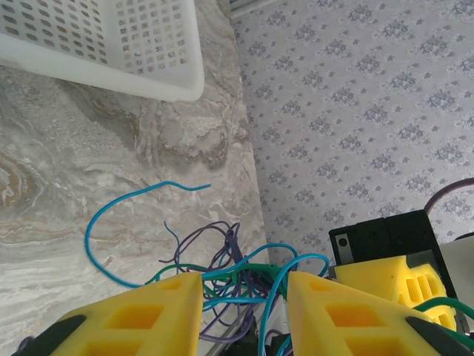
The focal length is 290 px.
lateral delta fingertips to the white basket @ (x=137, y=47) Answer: left by 5.0 in
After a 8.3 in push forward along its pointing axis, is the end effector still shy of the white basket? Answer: yes
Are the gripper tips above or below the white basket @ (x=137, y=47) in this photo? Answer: below
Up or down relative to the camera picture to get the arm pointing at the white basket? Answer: up
